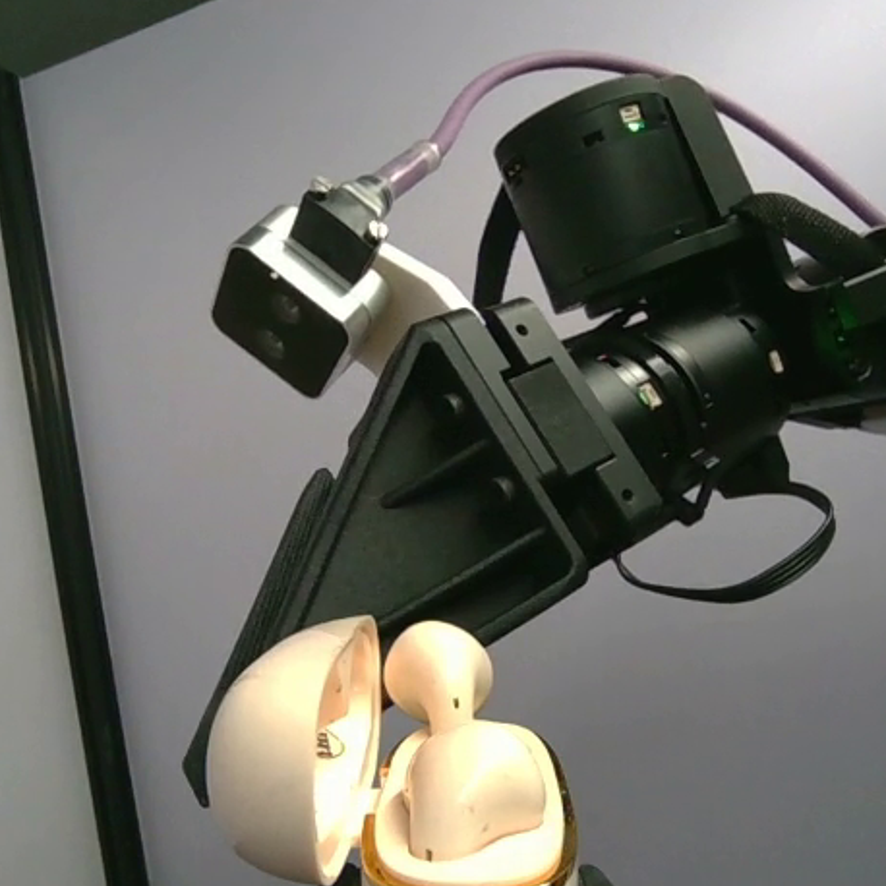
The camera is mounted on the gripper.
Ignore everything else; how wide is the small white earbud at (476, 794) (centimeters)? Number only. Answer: 1.3
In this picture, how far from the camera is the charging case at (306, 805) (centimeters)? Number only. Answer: 7.5
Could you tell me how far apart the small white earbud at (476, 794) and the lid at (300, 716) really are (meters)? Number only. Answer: 0.018
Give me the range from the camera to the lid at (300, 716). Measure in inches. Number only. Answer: 3.0
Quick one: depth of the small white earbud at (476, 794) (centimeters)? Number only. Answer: 7.9
